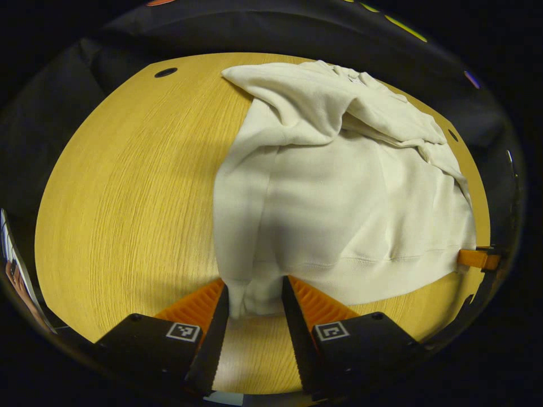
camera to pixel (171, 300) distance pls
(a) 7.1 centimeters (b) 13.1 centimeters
(b) 13.1 centimeters
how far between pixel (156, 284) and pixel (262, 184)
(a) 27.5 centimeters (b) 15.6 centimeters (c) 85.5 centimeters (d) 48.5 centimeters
(b) 15.6 centimeters
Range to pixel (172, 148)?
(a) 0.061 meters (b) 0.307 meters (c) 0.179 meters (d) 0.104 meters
(c) 0.179 meters
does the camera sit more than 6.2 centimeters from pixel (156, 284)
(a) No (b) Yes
(b) Yes
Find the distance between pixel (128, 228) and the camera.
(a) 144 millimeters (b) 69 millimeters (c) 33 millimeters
(a) 144 millimeters
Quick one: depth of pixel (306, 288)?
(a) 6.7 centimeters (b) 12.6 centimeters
(b) 12.6 centimeters
